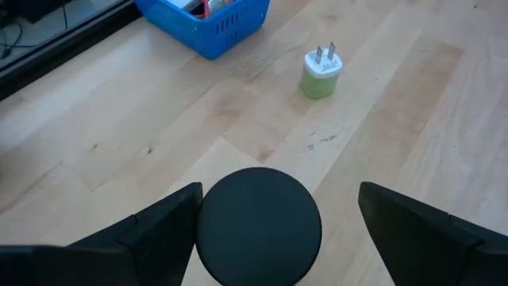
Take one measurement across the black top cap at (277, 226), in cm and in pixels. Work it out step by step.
Actual size ≈ 4.3 cm
Edge pixels: (197, 226), (321, 226)
Size in the image = 321 - 197 = 124 px
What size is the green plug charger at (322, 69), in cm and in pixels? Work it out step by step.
Actual size ≈ 4.6 cm
Edge pixels: (317, 98), (326, 48)
Size in the image = √((326 - 317)² + (98 - 48)²) = 51 px
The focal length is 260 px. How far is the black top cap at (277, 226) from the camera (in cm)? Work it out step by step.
Distance = focal length × actual size / size in the image = 260 × 4.3 / 124 = 9.0 cm
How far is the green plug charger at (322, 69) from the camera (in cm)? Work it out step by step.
Distance = focal length × actual size / size in the image = 260 × 4.6 / 51 = 23.5 cm
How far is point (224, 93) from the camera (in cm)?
25.7
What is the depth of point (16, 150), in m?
0.23
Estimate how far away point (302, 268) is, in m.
0.08
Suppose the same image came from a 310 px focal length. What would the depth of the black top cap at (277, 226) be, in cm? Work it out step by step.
Distance = focal length × actual size / size in the image = 310 × 4.3 / 124 = 10.8 cm
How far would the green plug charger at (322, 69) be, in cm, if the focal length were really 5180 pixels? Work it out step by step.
Distance = focal length × actual size / size in the image = 5180 × 4.6 / 51 = 467.2 cm
